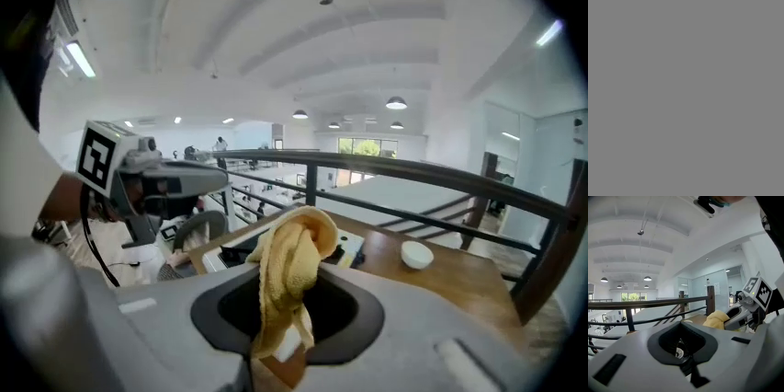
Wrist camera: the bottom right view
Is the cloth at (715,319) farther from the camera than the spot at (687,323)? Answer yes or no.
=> yes
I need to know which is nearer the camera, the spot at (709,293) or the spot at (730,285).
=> spot at (709,293)
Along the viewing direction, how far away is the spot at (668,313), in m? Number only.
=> 2.16
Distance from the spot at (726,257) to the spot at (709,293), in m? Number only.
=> 2.60
